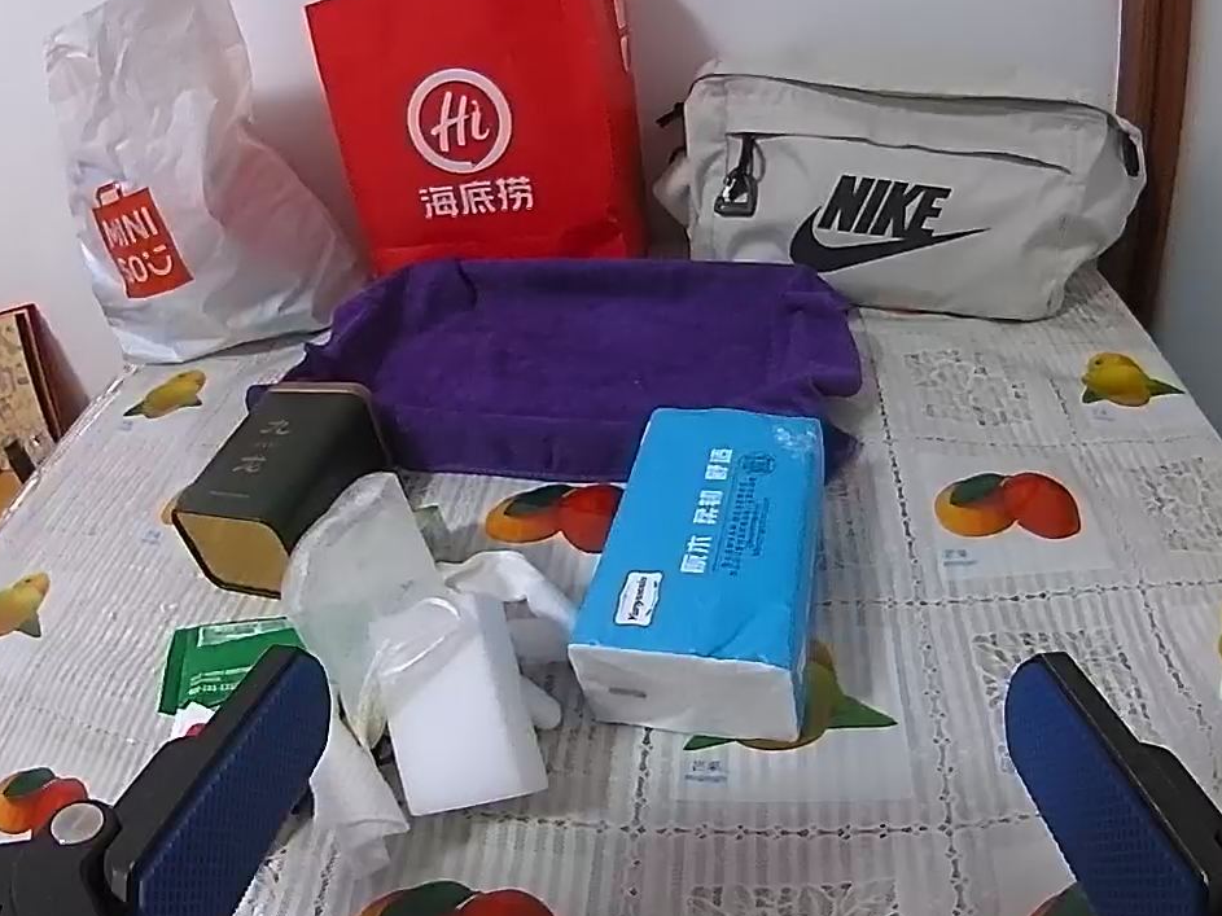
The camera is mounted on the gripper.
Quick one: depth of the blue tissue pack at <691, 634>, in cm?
around 29.4 centimeters
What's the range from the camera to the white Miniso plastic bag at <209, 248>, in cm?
around 53.9 centimeters
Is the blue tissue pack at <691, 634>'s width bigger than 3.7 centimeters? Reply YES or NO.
YES
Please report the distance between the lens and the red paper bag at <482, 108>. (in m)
around 0.554 meters
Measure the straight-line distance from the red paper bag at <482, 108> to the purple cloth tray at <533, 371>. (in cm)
around 20.5 centimeters
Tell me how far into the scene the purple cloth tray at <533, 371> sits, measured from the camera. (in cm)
around 55.2 centimeters
